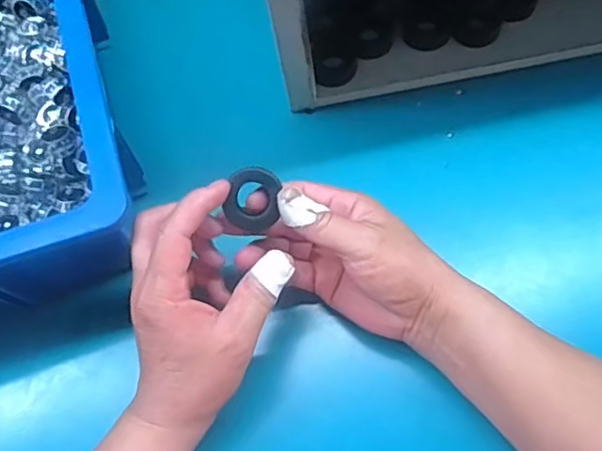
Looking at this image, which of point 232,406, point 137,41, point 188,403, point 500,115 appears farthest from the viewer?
point 137,41

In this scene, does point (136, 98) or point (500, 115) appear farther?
point (136, 98)

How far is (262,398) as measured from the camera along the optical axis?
41.6 cm

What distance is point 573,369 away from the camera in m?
0.328

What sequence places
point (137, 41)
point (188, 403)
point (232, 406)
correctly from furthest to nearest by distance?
point (137, 41)
point (232, 406)
point (188, 403)

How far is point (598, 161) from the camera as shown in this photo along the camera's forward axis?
444 mm

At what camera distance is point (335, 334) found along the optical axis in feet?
1.368

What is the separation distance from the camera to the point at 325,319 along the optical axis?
1.380 ft

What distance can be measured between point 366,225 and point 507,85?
0.203 metres

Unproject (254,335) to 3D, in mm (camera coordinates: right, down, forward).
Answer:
(-27, 63, 346)

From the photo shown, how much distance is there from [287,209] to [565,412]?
187 mm

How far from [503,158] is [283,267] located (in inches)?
8.01

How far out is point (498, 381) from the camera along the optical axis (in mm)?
341

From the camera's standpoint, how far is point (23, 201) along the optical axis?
1.381 feet

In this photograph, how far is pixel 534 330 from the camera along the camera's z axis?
1.124 ft

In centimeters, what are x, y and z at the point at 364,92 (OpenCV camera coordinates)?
(5.0, -10.4, 47.2)

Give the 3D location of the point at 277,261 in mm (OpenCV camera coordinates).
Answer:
(-13, 21, 353)

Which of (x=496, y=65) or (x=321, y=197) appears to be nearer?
(x=321, y=197)

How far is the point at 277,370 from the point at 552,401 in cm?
17.9

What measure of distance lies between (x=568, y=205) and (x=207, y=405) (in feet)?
0.945

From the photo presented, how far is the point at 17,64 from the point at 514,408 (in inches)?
16.59

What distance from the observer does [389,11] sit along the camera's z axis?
48.5 cm

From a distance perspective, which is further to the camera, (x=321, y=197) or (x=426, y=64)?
(x=426, y=64)
